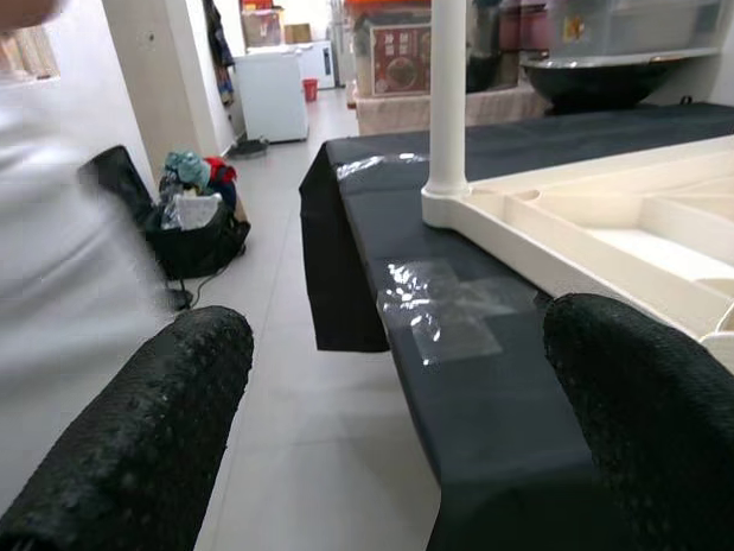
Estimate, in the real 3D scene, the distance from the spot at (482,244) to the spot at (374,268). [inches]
roughly 4.2 inches
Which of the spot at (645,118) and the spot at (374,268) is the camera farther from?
The spot at (645,118) is the farther one.
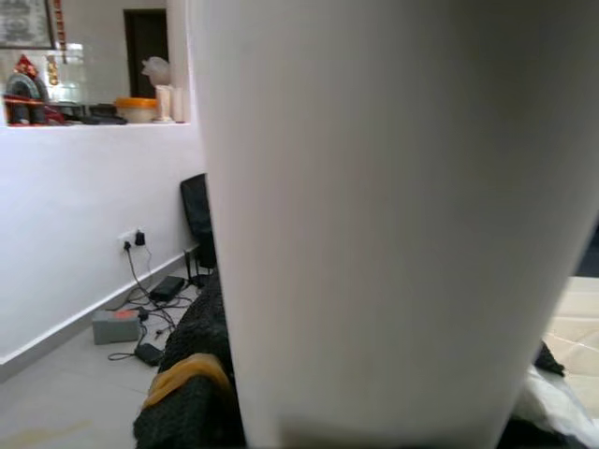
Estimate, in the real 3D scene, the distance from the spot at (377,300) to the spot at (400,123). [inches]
roughly 0.9 inches
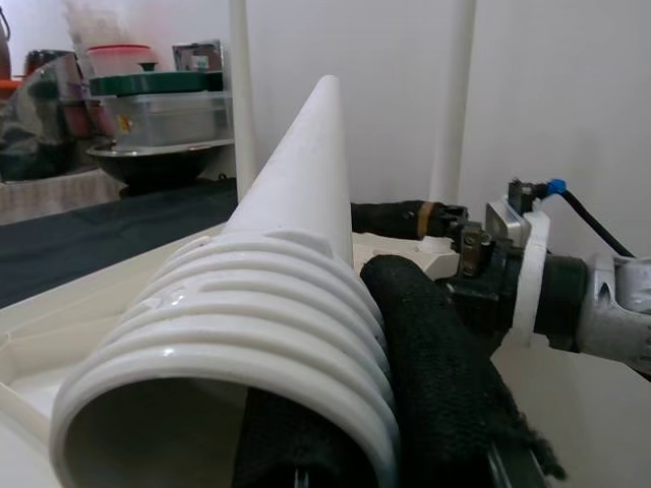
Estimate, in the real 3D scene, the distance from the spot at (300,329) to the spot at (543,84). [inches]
roughly 26.9 inches
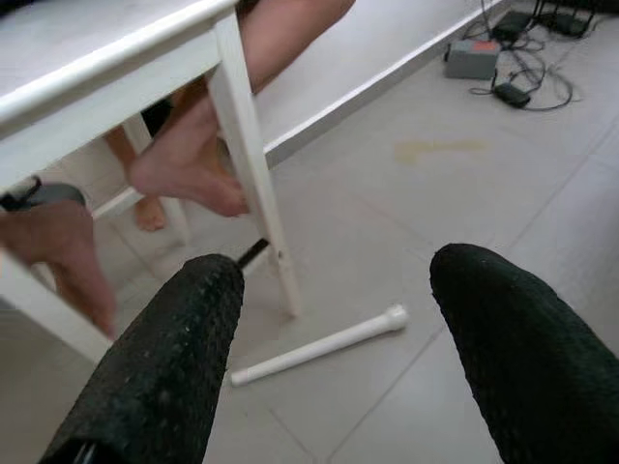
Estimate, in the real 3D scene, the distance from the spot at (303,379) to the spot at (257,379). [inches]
roughly 3.6 inches
